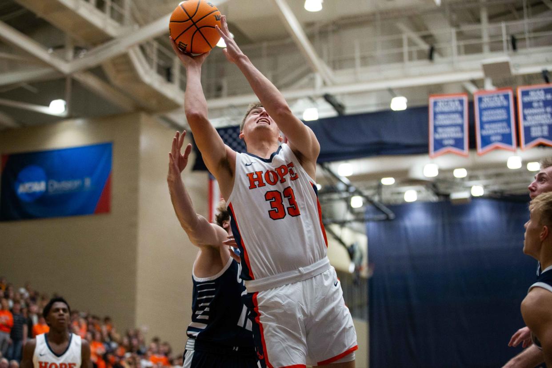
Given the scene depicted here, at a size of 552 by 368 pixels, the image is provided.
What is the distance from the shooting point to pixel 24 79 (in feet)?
57.7

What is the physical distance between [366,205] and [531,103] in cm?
1091

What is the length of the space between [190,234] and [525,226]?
224cm

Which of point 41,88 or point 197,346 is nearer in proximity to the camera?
point 197,346

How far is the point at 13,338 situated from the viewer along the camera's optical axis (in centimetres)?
1331

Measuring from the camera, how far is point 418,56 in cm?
2025

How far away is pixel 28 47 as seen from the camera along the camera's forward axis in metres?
15.5

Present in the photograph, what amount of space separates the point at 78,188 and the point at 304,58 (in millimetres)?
8168

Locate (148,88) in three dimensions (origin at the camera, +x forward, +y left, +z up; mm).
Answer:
(18375, 3683, 2757)

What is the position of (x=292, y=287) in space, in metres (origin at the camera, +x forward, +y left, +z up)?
(3.57, -0.09, -0.58)

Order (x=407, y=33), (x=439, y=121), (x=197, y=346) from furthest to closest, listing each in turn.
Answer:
(x=407, y=33) > (x=439, y=121) > (x=197, y=346)

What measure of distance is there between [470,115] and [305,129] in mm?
12792

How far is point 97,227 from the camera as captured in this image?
19375 mm

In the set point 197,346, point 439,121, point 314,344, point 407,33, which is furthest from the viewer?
point 407,33

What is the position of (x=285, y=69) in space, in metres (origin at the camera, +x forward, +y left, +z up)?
(20.45, -0.29, 3.70)

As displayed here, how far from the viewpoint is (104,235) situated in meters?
19.2

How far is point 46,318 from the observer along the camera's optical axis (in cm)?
703

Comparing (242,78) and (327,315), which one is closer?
(327,315)

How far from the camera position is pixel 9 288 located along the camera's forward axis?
15492 millimetres

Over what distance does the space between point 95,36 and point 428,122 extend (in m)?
8.73

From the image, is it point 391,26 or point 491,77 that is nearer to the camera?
point 491,77

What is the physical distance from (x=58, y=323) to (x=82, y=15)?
10115mm

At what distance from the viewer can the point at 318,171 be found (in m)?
21.2
